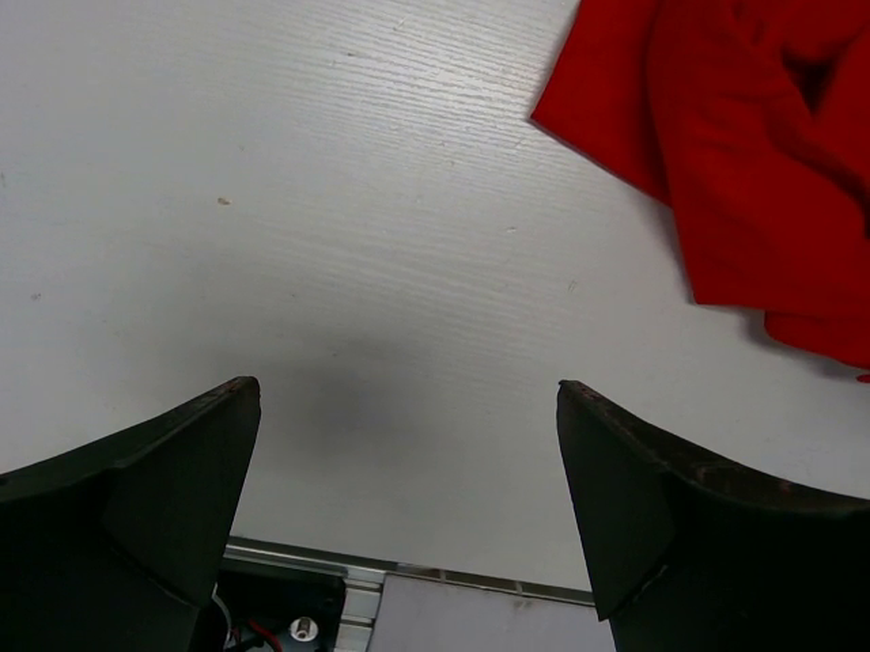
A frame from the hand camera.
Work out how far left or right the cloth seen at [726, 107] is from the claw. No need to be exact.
138 millimeters to the right.
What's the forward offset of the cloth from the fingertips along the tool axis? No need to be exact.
144 millimeters.
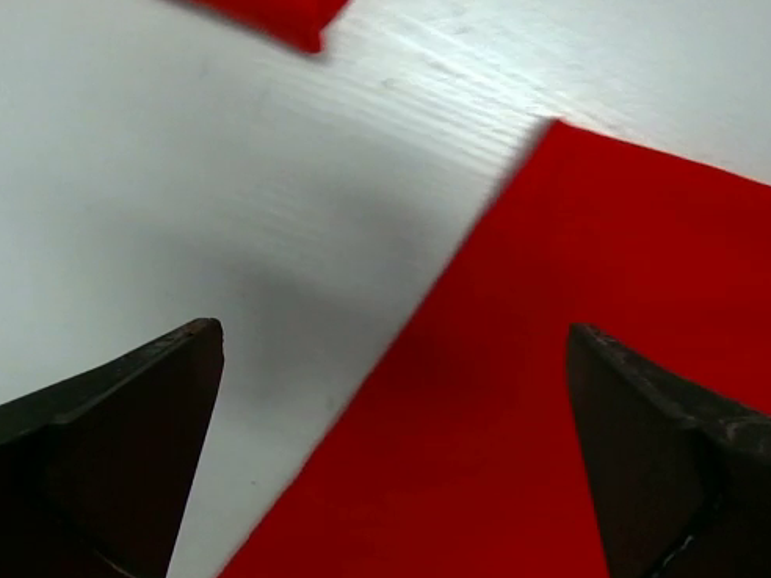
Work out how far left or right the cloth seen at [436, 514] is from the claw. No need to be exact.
16 millimeters to the right.
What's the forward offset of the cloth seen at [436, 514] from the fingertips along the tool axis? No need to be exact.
7 millimeters.
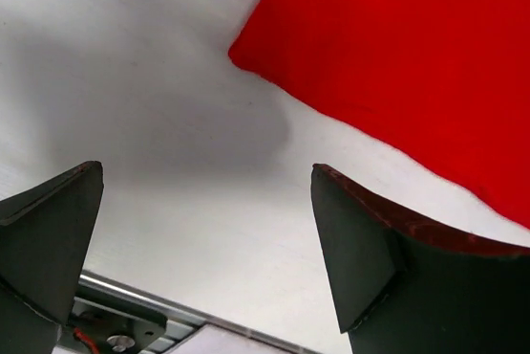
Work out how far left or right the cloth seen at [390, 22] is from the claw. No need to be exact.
69 millimeters to the right.
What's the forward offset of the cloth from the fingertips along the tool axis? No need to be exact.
38 millimeters.
